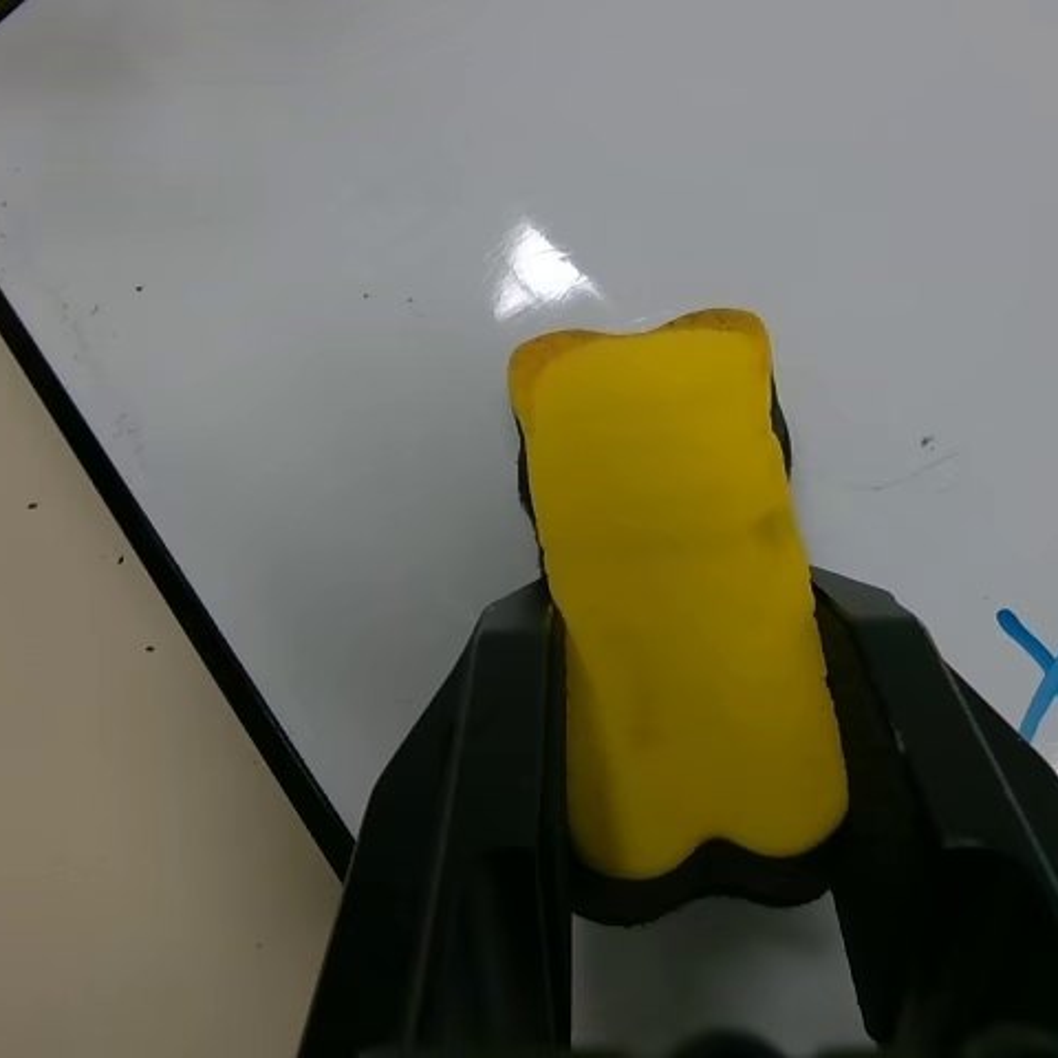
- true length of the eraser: 2.4 in.
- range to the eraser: 3.4 in.
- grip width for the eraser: 1.0 in.
